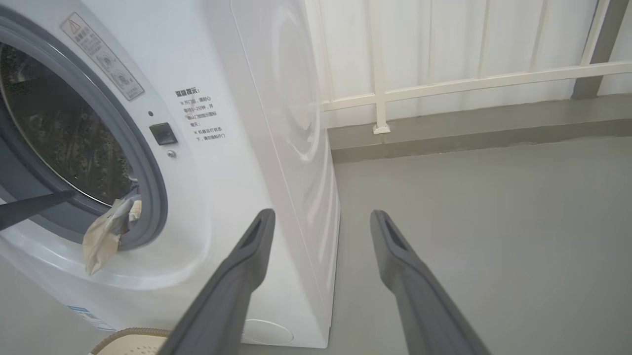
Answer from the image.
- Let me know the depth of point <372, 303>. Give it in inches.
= 21.5
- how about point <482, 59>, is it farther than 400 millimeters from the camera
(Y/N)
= Y
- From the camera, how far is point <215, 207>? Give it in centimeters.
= 27.7
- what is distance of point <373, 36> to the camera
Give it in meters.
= 0.935
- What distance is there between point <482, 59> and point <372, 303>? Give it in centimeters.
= 102.6
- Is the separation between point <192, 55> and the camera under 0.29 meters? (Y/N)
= Y
